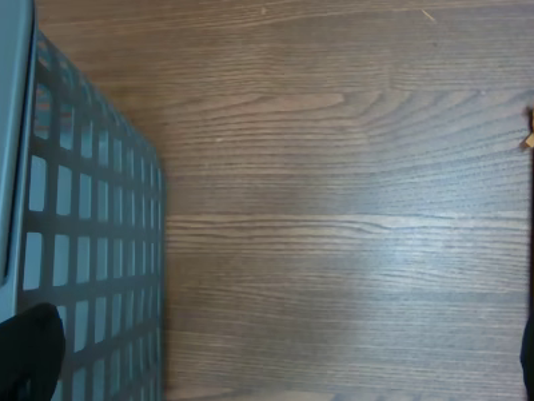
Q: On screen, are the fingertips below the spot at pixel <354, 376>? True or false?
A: False.
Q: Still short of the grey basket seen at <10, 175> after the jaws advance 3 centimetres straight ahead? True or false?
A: true
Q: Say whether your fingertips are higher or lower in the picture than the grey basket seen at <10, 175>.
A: The fingertips are lower in the picture.
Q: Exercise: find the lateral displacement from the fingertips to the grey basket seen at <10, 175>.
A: Around 4.0 inches to the left.
